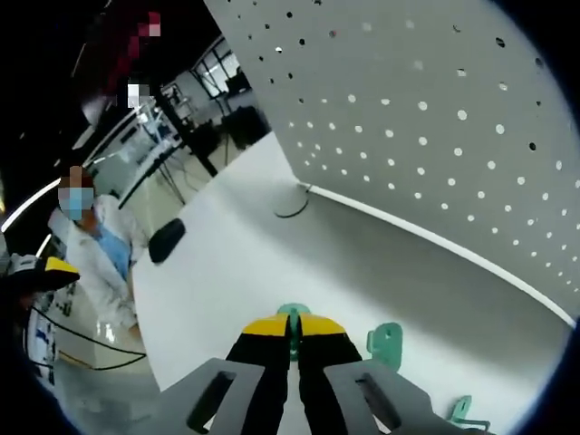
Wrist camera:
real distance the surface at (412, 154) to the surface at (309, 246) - 138 millimetres
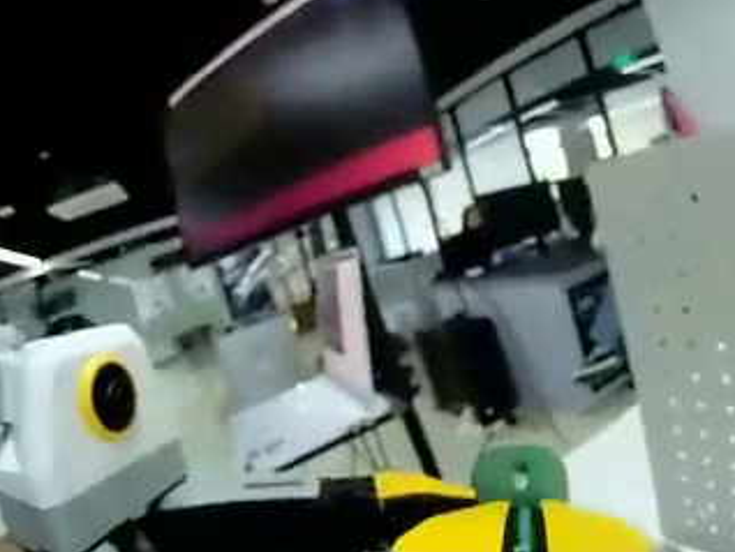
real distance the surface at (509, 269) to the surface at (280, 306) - 2656 millimetres
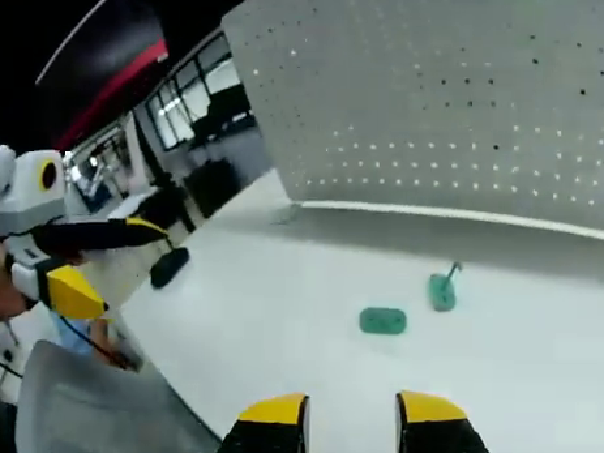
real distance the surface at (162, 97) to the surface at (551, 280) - 6880 millimetres
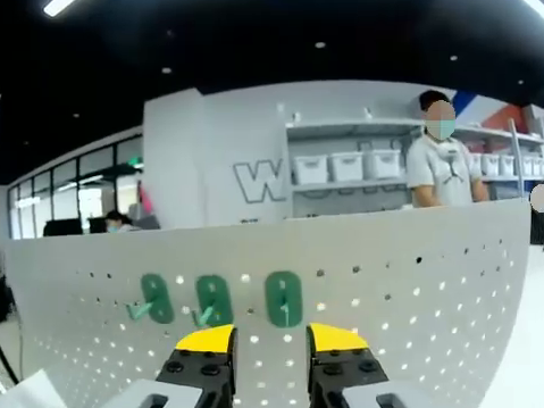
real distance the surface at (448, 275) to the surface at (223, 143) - 2794 millimetres
